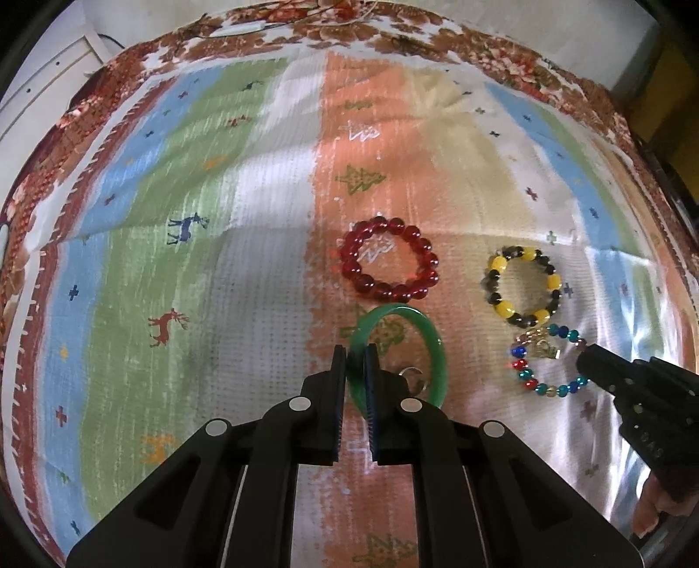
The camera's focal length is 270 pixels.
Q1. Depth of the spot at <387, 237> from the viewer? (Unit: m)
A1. 0.196 metres

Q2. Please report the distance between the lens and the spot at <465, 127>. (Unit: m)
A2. 0.278 metres

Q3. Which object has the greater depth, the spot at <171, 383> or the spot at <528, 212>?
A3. the spot at <528, 212>

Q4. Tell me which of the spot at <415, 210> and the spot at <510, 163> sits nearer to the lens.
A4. the spot at <415, 210>

